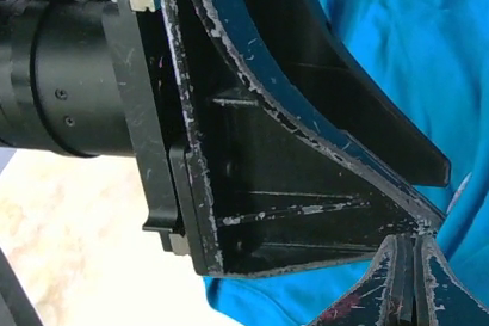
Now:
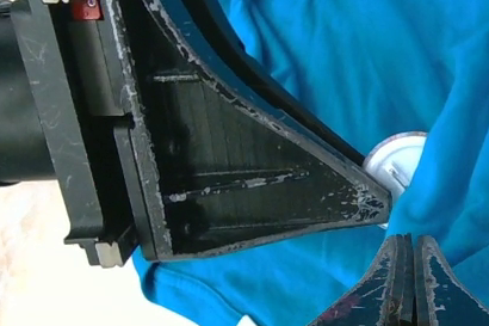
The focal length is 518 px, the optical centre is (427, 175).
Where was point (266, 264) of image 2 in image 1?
[324, 279]
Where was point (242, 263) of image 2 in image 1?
[301, 279]
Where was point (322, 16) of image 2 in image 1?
[393, 59]
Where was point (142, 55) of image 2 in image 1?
moved
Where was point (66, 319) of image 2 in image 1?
[130, 321]
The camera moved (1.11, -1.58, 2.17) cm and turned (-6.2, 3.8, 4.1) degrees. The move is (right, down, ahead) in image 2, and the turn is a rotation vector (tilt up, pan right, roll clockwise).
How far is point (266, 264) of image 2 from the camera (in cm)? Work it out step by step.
Same point in image 1: (324, 279)
Lens distortion: small
With the camera's turn undone = (324, 279) rotated by (6.2, -3.8, -4.1) degrees = (296, 231)
Parallax in y = 231 - 264 = -33 px
Pixels from centre = 231 - 175 = 56 px
Depth = (focal length * move down - pixels from centre * move ahead) / parallax = (518 * (-1.58) - 56 * 2.17) / (-33) = (-818.44 - 121.52) / (-33) = -939.96 / (-33) = 28.5 cm
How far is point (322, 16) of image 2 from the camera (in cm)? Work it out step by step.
Same point in image 1: (393, 59)
Lens distortion: small
With the camera's turn undone = (393, 59) rotated by (6.2, -3.8, -4.1) degrees = (346, 2)
Parallax in x = 346 - 322 = 24 px
Pixels from centre = 346 - 427 = -81 px
Depth = (focal length * move right - pixels from centre * move ahead) / parallax = (518 * 1.11 - (-81) * 2.17) / 24 = (574.98 - (-175.77)) / 24 = 750.75 / 24 = 31.3 cm
